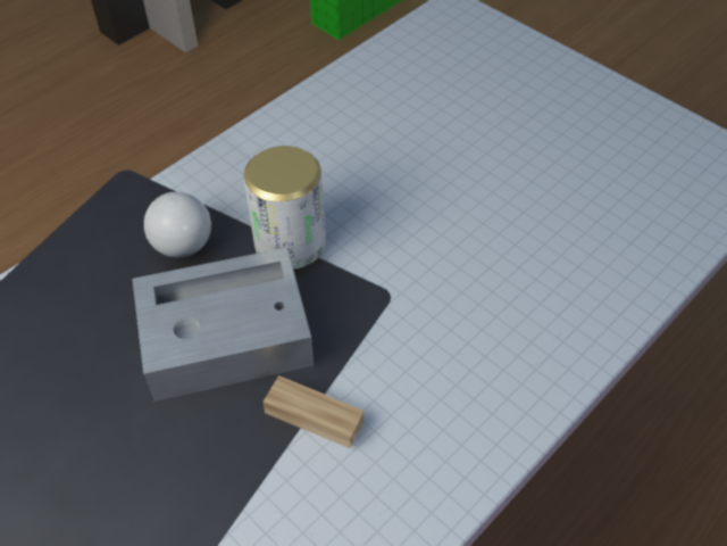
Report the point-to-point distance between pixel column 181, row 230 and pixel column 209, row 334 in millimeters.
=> 127
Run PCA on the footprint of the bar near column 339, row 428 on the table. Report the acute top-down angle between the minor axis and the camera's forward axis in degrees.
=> 25
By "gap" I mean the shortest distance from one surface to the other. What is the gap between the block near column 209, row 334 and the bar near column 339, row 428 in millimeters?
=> 15
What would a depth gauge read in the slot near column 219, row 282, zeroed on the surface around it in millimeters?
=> 27
